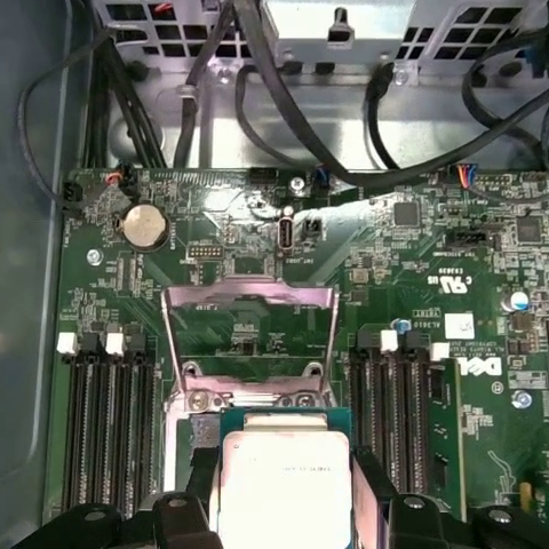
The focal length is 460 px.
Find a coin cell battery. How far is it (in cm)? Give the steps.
Location: (145, 227)
Edge pixels: (128, 210), (162, 244)
Span in pixels = sqrt((162 - 128)^2 + (244 - 210)^2) = 48 px
Real span: about 2.3 cm
Depth = focal length * real span / span in pixels = 460 * 2.3 / 48 = 22.0 cm
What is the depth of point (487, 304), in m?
0.208
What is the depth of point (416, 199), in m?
0.216
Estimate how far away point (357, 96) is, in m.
0.238
